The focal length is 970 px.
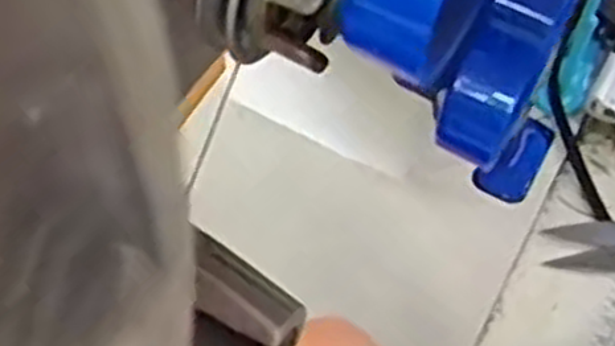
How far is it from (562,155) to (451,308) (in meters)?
0.104

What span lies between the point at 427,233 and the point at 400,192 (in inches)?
1.04

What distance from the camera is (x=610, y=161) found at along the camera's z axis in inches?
19.84

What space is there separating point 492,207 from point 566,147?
0.053 metres

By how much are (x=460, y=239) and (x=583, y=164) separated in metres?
0.084

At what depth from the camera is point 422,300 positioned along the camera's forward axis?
0.460 meters

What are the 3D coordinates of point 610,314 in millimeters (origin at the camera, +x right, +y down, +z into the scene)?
(142, 67, 451)

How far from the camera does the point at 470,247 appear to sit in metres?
0.467

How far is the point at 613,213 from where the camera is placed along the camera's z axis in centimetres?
48.2

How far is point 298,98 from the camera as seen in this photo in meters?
0.506

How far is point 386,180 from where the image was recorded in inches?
19.16

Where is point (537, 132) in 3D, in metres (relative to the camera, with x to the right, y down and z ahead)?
(0.122, -0.021, 0.510)

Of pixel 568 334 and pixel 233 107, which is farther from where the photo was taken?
pixel 233 107

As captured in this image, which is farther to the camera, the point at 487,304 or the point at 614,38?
the point at 614,38

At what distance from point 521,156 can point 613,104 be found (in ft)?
0.176

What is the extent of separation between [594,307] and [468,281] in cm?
6.0

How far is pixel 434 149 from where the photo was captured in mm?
498

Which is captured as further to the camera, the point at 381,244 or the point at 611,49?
the point at 611,49

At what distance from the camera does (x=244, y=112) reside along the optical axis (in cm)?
50.9

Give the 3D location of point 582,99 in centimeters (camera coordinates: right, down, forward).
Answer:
(14.5, -3.9, 50.3)

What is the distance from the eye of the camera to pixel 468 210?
0.482 metres
